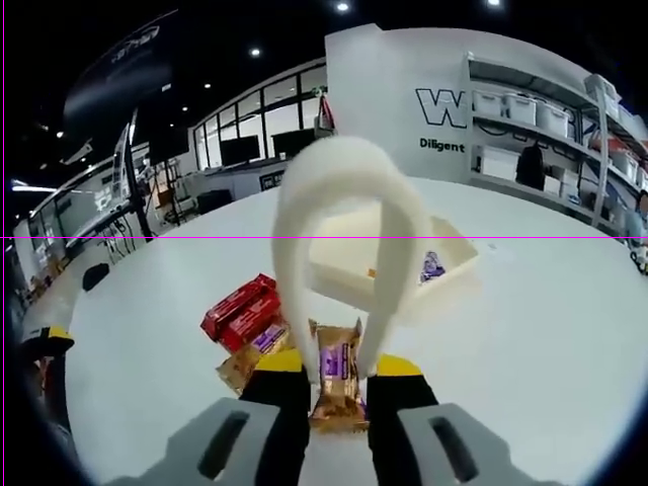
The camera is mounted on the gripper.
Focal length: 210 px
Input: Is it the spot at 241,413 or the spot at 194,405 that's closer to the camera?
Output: the spot at 241,413
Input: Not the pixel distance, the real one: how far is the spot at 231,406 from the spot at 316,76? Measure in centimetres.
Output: 386.6 cm
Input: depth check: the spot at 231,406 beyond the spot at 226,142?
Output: no
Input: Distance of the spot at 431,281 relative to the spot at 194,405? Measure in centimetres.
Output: 24.4 cm
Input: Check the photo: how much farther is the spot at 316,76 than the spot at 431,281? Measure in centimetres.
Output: 235.7 cm
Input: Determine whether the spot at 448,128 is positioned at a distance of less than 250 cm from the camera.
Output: yes
